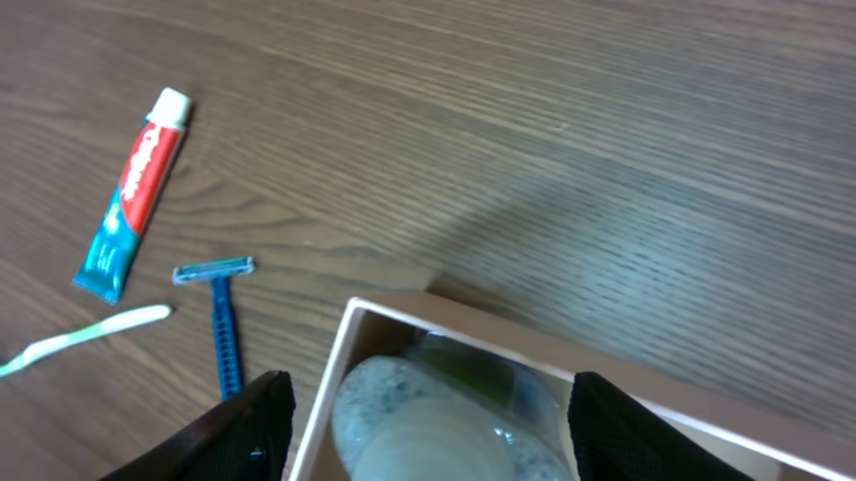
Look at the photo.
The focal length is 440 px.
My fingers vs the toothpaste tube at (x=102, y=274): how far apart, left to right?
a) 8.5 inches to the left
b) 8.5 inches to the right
a
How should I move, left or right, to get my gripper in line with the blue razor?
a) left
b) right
a
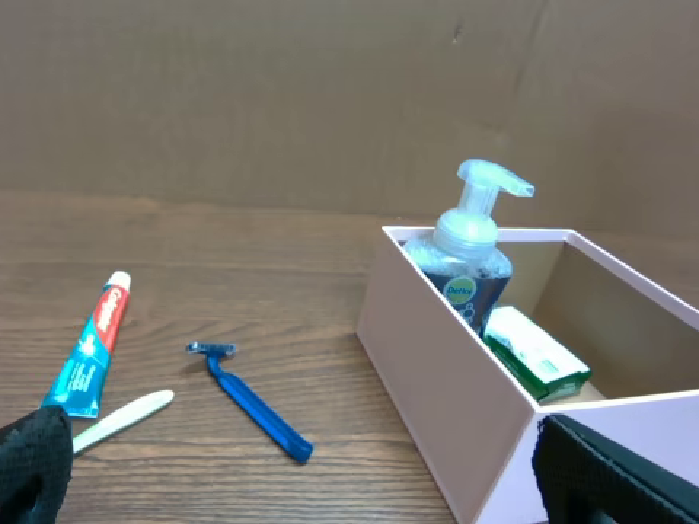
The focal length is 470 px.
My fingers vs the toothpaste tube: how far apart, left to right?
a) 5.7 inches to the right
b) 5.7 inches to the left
b
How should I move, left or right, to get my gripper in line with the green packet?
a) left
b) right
b
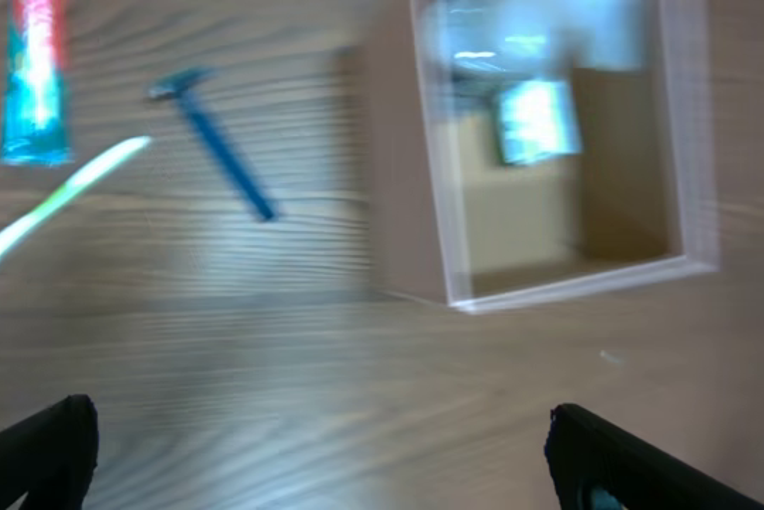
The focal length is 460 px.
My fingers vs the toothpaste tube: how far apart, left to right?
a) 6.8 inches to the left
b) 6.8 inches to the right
a
